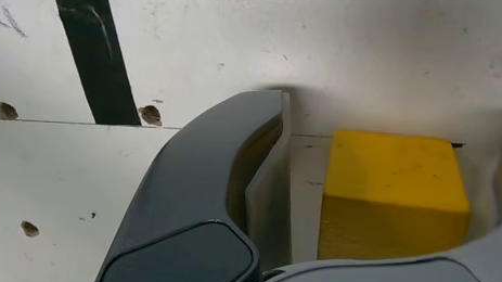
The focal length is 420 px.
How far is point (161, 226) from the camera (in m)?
0.077
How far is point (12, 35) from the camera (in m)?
0.151
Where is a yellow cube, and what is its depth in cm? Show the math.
Position in the image: (397, 202)
Edge pixels: (325, 194), (468, 204)
Apparent size = sqrt((468 - 325)**2 + (204 - 194)**2) = 143 px
Real size ~ 3.7 cm
Depth = focal length * real size / apparent size = 420 * 3.7 / 143 = 10.9 cm
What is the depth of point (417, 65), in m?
0.129
